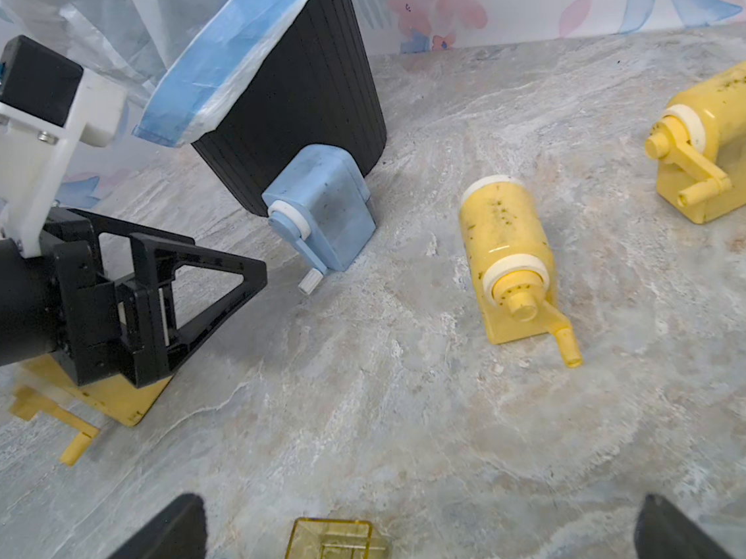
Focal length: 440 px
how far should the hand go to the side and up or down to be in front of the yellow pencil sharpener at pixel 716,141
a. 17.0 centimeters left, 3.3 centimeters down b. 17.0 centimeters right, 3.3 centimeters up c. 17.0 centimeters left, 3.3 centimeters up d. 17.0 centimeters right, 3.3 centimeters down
b. 17.0 centimeters right, 3.3 centimeters up
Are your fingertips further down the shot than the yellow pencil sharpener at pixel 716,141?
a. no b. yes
b. yes
